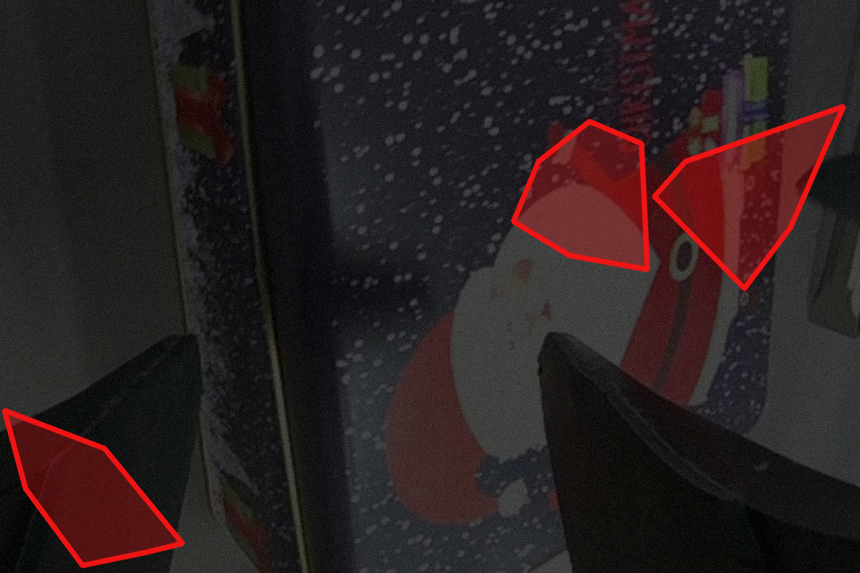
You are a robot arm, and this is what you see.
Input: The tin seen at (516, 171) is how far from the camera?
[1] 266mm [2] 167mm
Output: [2] 167mm
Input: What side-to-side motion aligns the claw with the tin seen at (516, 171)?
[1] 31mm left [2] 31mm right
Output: [2] 31mm right
